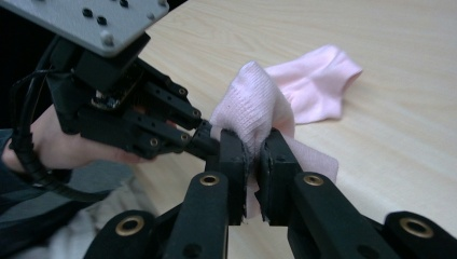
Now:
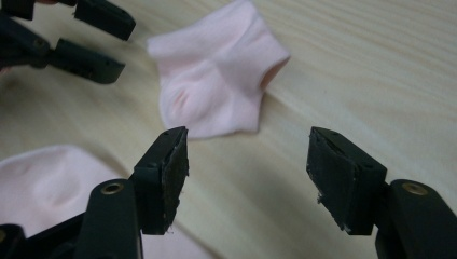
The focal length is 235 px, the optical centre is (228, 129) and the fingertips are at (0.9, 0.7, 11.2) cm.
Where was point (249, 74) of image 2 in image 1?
[335, 82]
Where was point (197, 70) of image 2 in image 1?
[298, 84]
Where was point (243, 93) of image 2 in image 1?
[329, 95]
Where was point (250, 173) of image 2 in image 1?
[337, 141]
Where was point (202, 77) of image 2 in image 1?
[301, 87]
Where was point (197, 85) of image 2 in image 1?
[298, 92]
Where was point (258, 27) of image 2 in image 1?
[341, 56]
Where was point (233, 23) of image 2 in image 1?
[324, 55]
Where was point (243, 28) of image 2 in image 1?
[331, 58]
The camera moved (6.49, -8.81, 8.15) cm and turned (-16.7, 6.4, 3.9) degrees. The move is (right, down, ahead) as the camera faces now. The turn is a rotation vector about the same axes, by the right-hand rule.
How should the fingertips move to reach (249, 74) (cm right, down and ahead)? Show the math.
In image 1: (335, 82)
Lens distortion: small
With the camera's turn undone = (335, 82) rotated by (16.7, -6.4, -3.9) degrees = (308, 1)
Disparity in y = 1 − 74 = -73 px
Pixels from centre = 1 − 129 = -128 px
Depth = (focal length × move down − pixels from centre × move ahead) / disparity = (235 × (-8.81) − (-128) × 8.15) / (-73) = (-2070.35 − (-1043.2)) / (-73) = -1027.15 / (-73) = 14.1 cm
Right of the camera = (x − centre x) × depth / focal length = (249 − 228) × 14.1 / 235 = 1.3 cm
Down from the camera = (y − centre y) × depth / focal length = (74 − 129) × 14.1 / 235 = -3.3 cm
Offset = (right, down, depth) − fingertips = (1.3, -3.3, 14.1) − (0.9, 0.7, 11.2) = (0.4, -4.0, 2.9) cm
Would the fingertips close on that exact spot? no
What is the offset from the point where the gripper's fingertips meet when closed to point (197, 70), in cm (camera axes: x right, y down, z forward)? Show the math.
In image 1: (298, 84)
Lens distortion: small
With the camera's turn undone = (298, 84) rotated by (16.7, -6.4, -3.9) degrees = (270, 5)
Disparity in x = 270 − 197 = 73 px
Pixels from centre = 270 − 228 = 42 px
Depth = (focal length × move right − pixels from centre × move ahead) / disparity = (235 × 6.49 − 42 × 8.15) / 73 = (1525.15 − 342.3) / 73 = 1182.85 / 73 = 16.2 cm
Right of the camera = (x − centre x) × depth / focal length = (197 − 228) × 16.2 / 235 = -2.1 cm
Down from the camera = (y − centre y) × depth / focal length = (70 − 129) × 16.2 / 235 = -4.1 cm
Offset = (right, down, depth) − fingertips = (-2.1, -4.1, 16.2) − (0.9, 0.7, 11.2) = (-3.0, -4.8, 5.0) cm
Would the fingertips close on that exact spot? no
